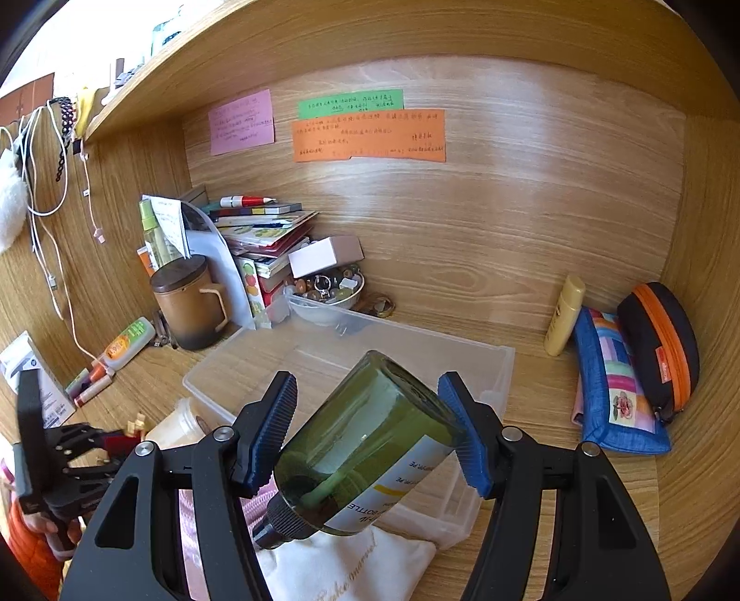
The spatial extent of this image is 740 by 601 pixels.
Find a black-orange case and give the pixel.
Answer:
(661, 342)

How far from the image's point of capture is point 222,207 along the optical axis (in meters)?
0.391

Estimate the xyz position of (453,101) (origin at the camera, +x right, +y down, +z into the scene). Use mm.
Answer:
(97, -226, 243)

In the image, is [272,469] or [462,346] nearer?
[272,469]

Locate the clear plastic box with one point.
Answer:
(462,356)

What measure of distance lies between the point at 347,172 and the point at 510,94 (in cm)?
22.7

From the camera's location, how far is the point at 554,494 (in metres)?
0.170

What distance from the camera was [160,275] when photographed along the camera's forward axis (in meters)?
0.316

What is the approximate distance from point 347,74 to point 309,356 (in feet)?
1.170

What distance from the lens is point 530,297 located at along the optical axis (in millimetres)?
331

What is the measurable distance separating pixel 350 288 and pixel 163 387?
11.38 inches

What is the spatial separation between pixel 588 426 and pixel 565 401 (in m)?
0.078

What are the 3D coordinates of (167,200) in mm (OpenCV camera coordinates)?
(-237, -127, 263)

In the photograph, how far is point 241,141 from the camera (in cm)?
36.6

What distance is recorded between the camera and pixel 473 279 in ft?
1.163

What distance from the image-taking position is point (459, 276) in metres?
0.361

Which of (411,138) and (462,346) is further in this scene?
(411,138)

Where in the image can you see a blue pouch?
[615,388]

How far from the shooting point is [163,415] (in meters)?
0.262

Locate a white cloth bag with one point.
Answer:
(347, 564)

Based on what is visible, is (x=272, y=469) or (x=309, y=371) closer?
(x=272, y=469)

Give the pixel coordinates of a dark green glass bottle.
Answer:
(370,457)
